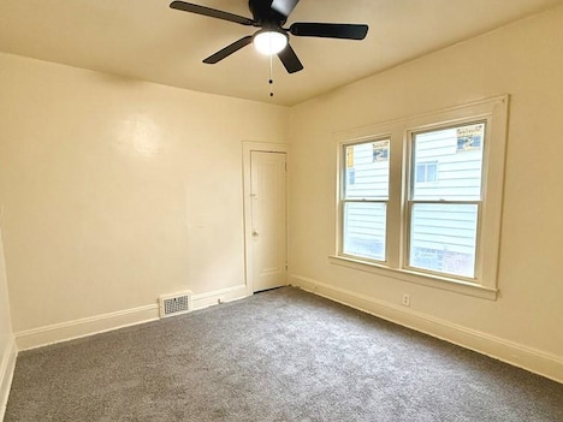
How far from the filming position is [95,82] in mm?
3328

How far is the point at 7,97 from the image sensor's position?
115 inches

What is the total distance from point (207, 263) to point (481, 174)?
124 inches

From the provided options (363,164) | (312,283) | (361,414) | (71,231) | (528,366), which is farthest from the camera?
(312,283)

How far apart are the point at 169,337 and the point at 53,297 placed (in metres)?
1.18

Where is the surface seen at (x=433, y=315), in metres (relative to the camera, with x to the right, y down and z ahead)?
(1.50, 1.04, 3.01)

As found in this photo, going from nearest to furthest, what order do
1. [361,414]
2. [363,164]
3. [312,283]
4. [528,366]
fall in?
[361,414] → [528,366] → [363,164] → [312,283]

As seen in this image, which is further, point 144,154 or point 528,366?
point 144,154

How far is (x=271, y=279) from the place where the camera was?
4710 mm

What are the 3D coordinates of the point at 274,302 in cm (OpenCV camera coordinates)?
(-8, 122, 411)

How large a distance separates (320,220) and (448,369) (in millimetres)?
2347

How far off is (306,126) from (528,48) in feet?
8.48

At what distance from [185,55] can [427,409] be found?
11.2ft

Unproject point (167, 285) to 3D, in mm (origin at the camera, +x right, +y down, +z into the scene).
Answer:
(-1349, 904, 3748)

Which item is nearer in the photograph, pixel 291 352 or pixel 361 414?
pixel 361 414

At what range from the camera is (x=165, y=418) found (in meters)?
1.94

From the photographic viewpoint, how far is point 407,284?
10.7 feet

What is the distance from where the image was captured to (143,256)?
11.8 ft

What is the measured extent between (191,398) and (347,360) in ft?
4.19

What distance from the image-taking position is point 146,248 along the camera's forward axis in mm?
3617

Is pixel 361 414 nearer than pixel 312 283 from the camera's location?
Yes

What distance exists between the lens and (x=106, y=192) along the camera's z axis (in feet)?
11.1

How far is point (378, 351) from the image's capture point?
273 cm
